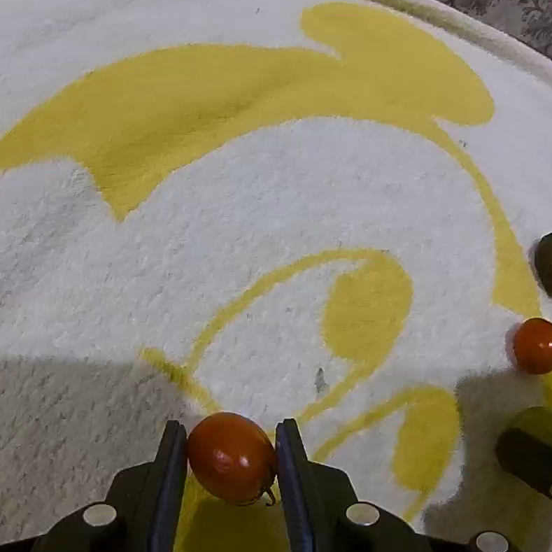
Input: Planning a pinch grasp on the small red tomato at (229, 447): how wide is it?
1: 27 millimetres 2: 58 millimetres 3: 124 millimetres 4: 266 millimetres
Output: 1
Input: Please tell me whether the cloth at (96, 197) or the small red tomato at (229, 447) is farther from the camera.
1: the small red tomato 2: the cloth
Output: 2
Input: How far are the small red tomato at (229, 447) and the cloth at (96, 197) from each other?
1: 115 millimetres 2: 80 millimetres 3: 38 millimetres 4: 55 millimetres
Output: 1
